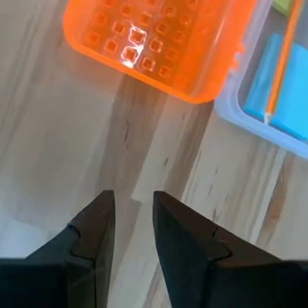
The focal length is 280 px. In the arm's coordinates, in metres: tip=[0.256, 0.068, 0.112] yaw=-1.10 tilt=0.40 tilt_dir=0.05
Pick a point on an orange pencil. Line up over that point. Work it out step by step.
Orange pencil: at (282, 59)
Where the gripper would land: (99, 182)
Offset right in the picture ≈ 0.162 m
Offset up in the picture ≈ 0.108 m
Picture right, in the arm's axes = (cos(yaw), sin(yaw)) = (cos(-1.10), sin(-1.10)) = (0.454, -0.891)
Picture up, in the arm's axes = (-sin(yaw), cos(yaw)) = (0.891, 0.454)
Move = offset right × picture right + offset up × picture up = 0.162 × (0.454, -0.891) + 0.108 × (0.891, 0.454) = (0.170, -0.095) m
Goal = tip + move = (0.256, 0.068) + (0.170, -0.095) = (0.426, -0.027) m
Distance to move = √(0.170² + (-0.095)²) = 0.195 m
Lined up to begin with (within 0.02 m)? 0.195 ≥ 0.02, so no
